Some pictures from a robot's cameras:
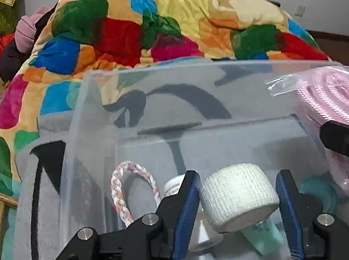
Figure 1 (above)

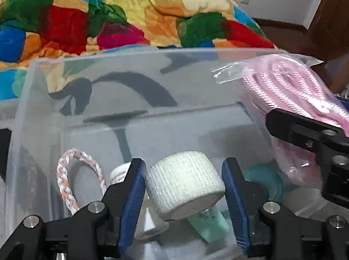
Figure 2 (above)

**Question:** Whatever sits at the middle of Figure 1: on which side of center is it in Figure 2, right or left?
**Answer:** Left.

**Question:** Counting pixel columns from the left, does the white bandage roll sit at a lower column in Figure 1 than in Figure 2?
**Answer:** No.

